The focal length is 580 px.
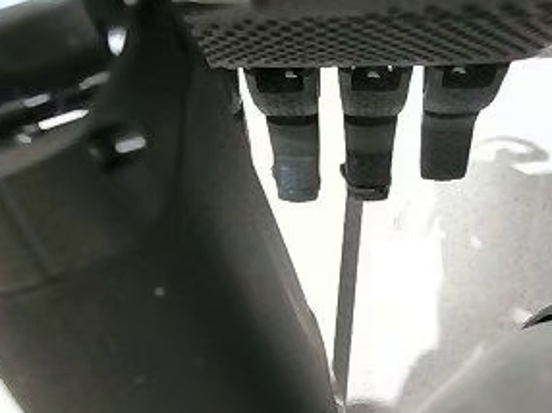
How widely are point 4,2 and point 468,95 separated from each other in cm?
11.0

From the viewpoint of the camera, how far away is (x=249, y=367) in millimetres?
65

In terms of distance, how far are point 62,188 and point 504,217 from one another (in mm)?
644

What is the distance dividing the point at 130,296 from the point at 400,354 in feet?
2.182

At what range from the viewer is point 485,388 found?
3.87 inches

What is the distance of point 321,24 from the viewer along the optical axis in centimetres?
7.6

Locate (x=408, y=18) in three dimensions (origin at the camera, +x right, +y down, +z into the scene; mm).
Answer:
(16, -22, 74)

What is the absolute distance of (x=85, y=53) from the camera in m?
0.057

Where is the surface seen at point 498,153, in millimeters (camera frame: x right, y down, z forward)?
(242, -57, 642)

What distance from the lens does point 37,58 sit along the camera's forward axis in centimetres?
5.7

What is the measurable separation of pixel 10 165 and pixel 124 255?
0.46 inches

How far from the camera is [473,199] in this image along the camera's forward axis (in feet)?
2.137

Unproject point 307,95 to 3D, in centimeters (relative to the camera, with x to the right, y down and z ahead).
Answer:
(0.8, -2.7, 15.1)

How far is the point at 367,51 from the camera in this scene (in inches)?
3.39

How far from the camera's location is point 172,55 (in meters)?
0.060

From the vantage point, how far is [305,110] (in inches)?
6.19
